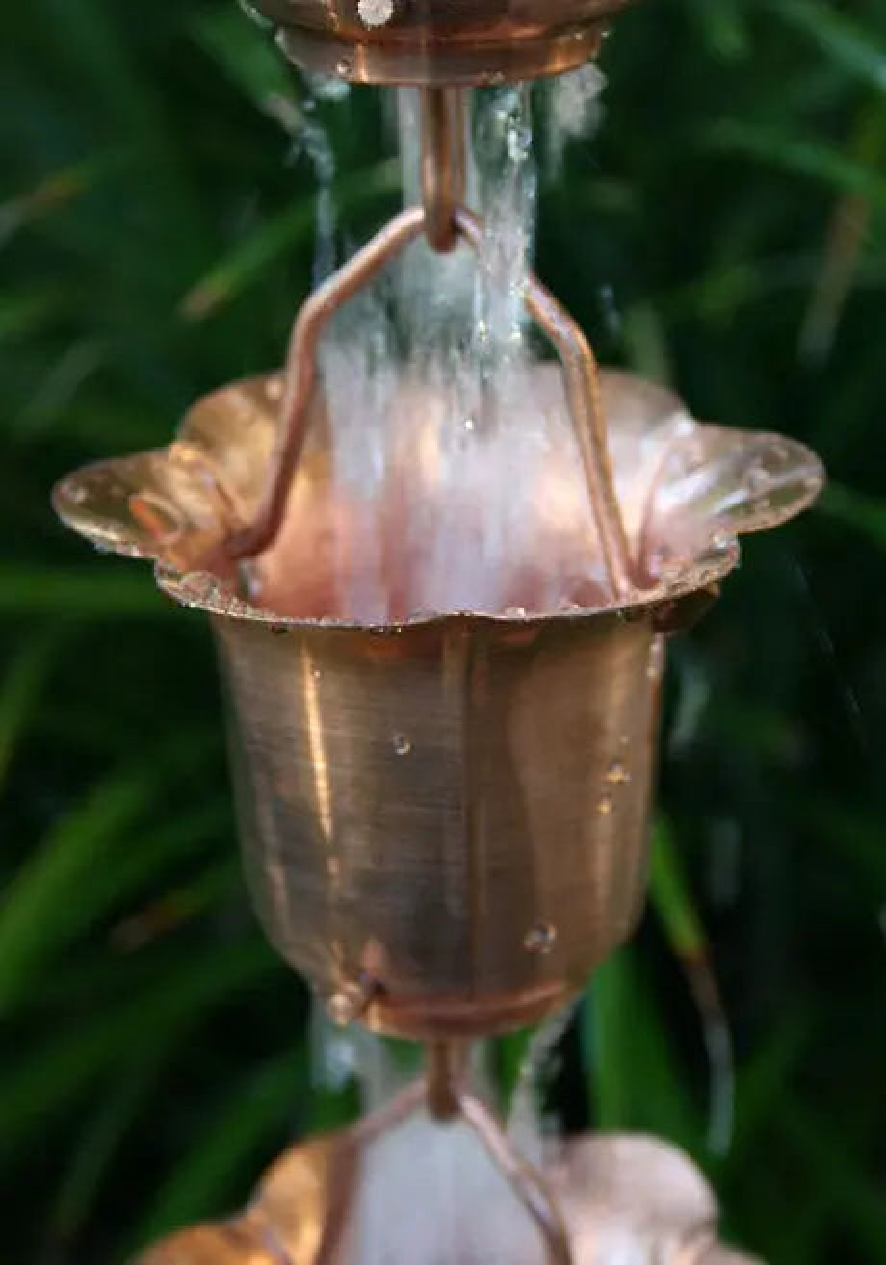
Judging by the image, how wide do you think the copper wire loop at x=540, y=314 is?
=> about 2.2 in
Set the gripper width for the copper funnel at x=438, y=715: how wide is it?
=> about 3.5 in
